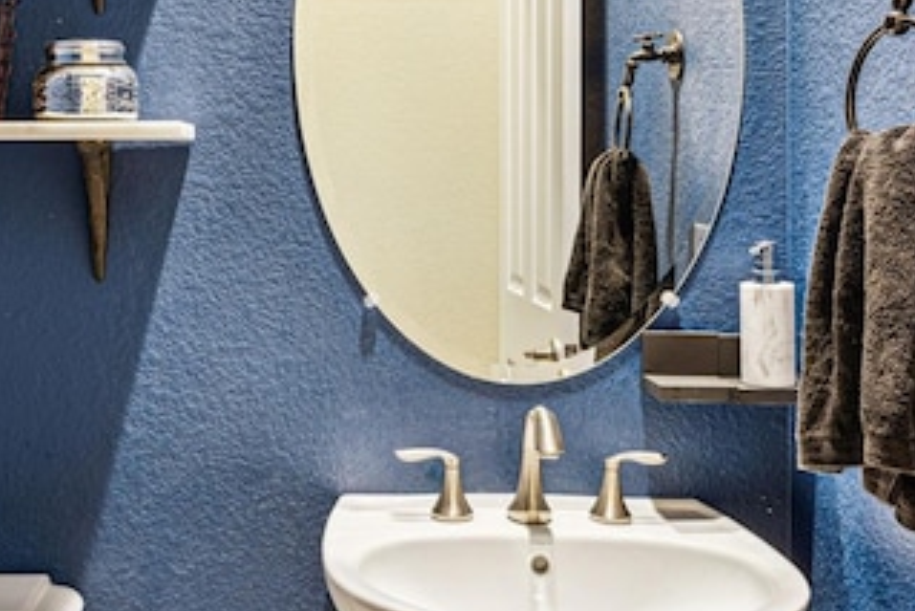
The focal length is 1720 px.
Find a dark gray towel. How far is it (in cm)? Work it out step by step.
Location: (899, 331)
Edges: (890, 130), (907, 526)
Span in pixels = √((907 − 890)² + (526 − 130)²) = 396 px
True span ≈ 40.0 cm
Distance = focal length × true span / span in pixels = 1720 × 40.0 / 396 = 173.7 cm
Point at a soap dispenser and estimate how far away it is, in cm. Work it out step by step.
Location: (767, 325)
Edges: (764, 242), (770, 388)
Span in pixels = √((770 − 764)² + (388 − 242)²) = 146 px
True span ≈ 19.0 cm
Distance = focal length × true span / span in pixels = 1720 × 19.0 / 146 = 223.8 cm
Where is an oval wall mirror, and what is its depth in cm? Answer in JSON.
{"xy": [517, 44], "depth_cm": 236.7}
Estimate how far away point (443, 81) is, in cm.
237.2
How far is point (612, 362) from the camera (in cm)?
236.6
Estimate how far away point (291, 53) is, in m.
2.37
